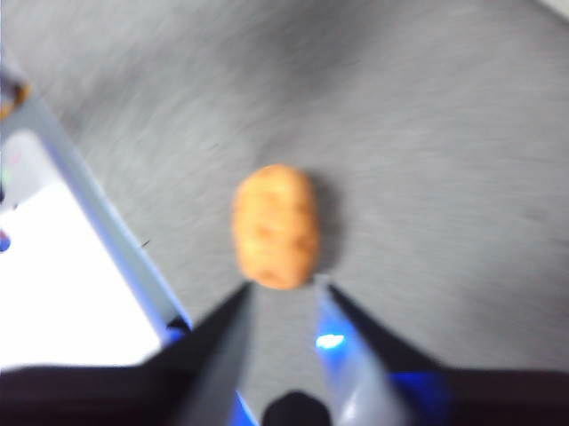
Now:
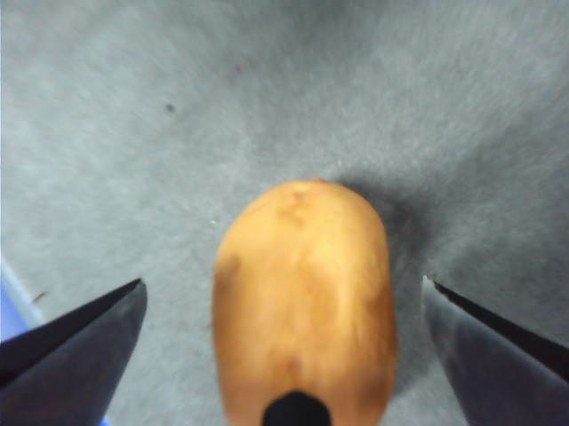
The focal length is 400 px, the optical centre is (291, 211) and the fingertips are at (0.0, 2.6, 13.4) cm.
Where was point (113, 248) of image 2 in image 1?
[184, 215]
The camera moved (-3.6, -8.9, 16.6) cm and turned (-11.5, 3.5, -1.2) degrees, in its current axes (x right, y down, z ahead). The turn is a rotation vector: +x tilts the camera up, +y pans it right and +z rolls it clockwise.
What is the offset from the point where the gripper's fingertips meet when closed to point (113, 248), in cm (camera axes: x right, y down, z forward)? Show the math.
Same point in image 1: (184, 215)
Lens distortion: small
Without the rotation = (184, 215) rotated by (11.5, -3.5, 1.2) degrees = (156, 130)
Parallax in y = 130 - 248 = -118 px
Pixels from centre = 130 - 211 = -81 px
Depth = (focal length · move down - pixels from centre · move ahead) / parallax = (400 · (-8.9) - (-81) · 16.6) / (-118) = (-3560 - (-1344.6)) / (-118) = -2215.4 / (-118) = 18.8 cm
Right of the camera = (x - centre x) · depth / focal length = (113 - 291) · 18.8 / 400 = -8.4 cm
Down from the camera = (y - centre y) · depth / focal length = (248 - 211) · 18.8 / 400 = 1.7 cm
Offset = (right, down, depth) - fingertips = (-8.4, 1.7, 18.8) - (0.0, 2.6, 13.4) = (-8.4, -0.9, 5.4) cm
Between the fingers? no
